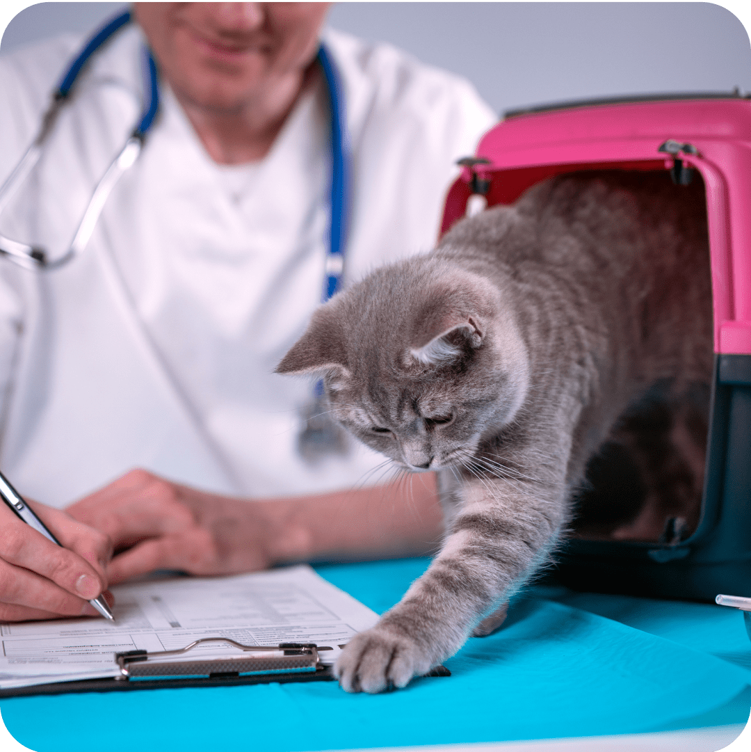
The stethoscope chest piece sits 84.0 cm from the camera.
How much farther the surface at <266, 431> is than the surface at <573, 646> from the camera: 32.0 cm.
The depth of the metal clipboard clip is 53.2 cm.
